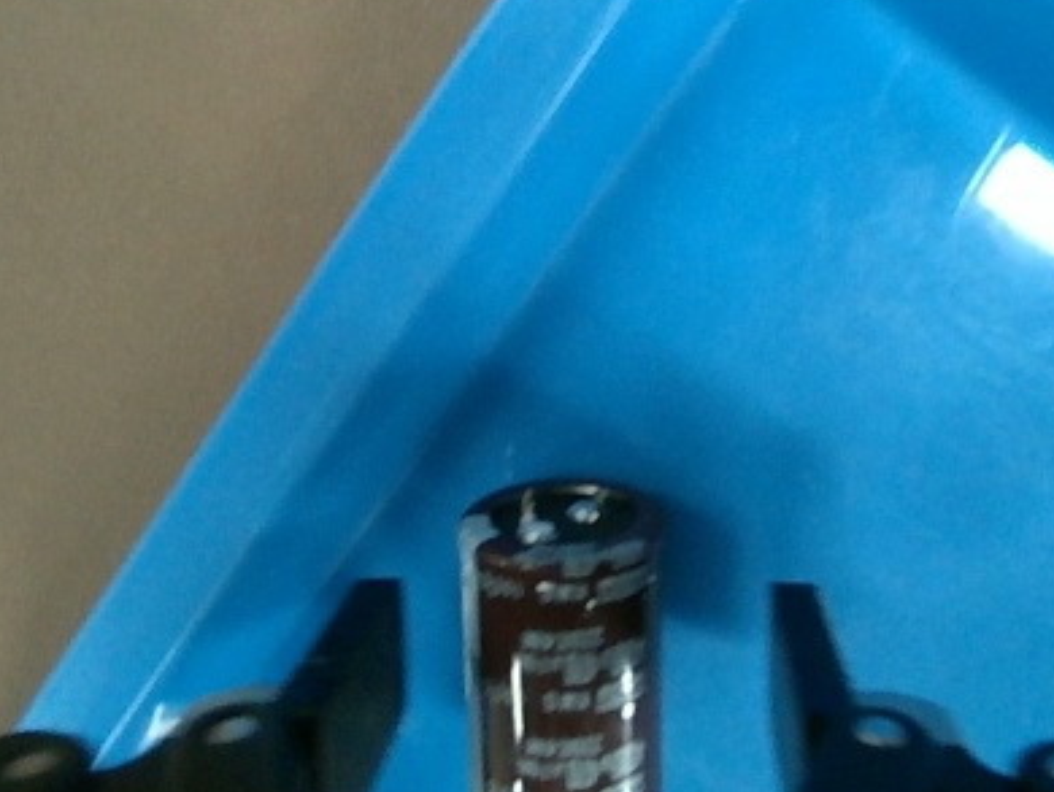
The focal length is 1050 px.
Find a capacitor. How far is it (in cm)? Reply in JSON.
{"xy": [566, 666], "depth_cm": 13.8}
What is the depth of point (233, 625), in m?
0.148
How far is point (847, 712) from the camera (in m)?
0.119
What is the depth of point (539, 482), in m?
0.160
